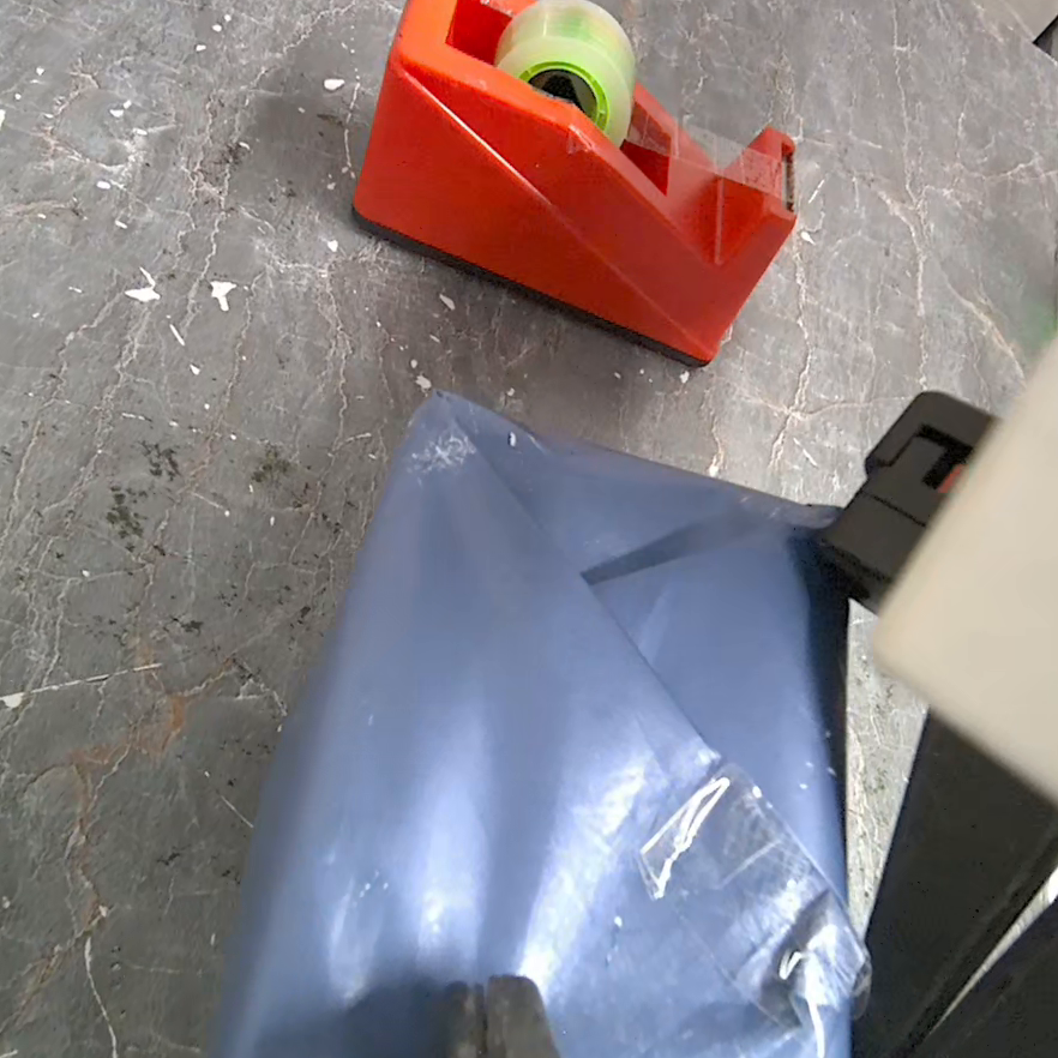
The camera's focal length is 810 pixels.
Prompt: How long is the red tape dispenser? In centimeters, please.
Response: 14.3

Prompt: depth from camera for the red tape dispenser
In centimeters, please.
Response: 26.6

